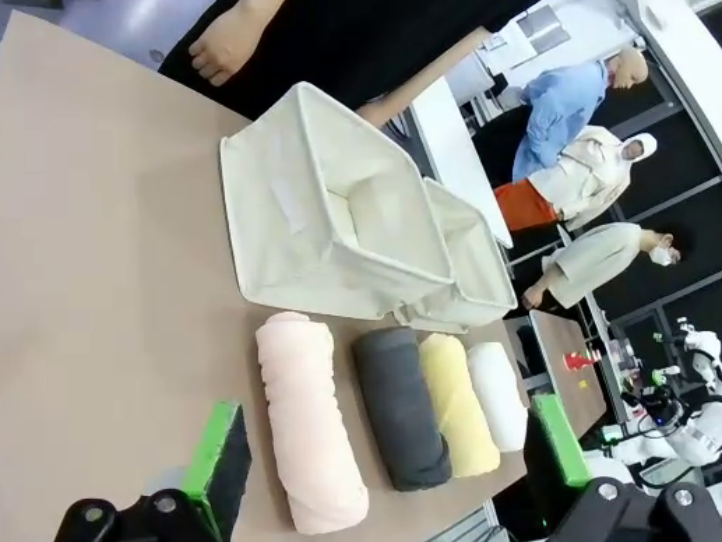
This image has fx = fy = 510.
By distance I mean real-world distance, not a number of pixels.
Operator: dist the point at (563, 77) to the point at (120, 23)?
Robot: 1.85 meters
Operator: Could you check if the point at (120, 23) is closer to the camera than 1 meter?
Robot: Nope
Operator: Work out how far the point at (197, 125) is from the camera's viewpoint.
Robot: 0.57 meters
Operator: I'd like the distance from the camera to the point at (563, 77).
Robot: 1.89 meters
